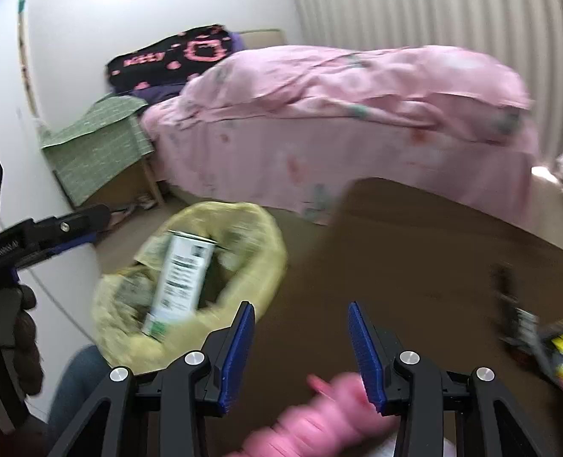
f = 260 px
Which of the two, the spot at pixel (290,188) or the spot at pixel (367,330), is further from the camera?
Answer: The spot at pixel (290,188).
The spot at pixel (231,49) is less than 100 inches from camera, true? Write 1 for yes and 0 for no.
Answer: 1
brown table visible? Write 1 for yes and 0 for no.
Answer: 1
